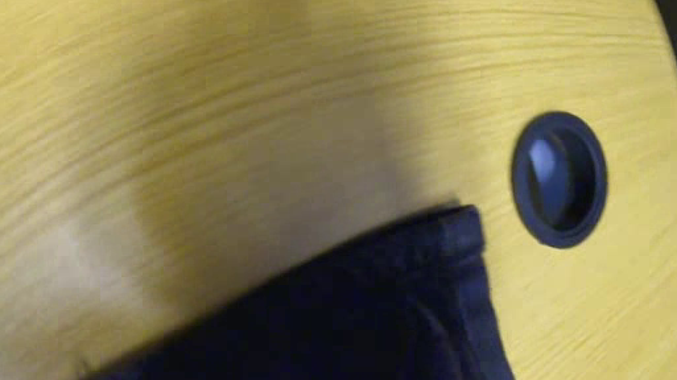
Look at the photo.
The distance between the lens and pixel (609,267) is 0.171 m.
Looking at pixel (424,352) and pixel (525,218), the one further back is pixel (525,218).
The z-distance from the camera to pixel (506,265) is 0.147 m.
Relative to the camera, pixel (283,250) sits at a depth of 0.119 m.
Looking through the camera, pixel (264,348) is about 0.107 m away.
From the look of it, pixel (165,153) is 0.110 m from the camera.
A straight line from pixel (165,153) to pixel (283,250) would be 0.046 m long.
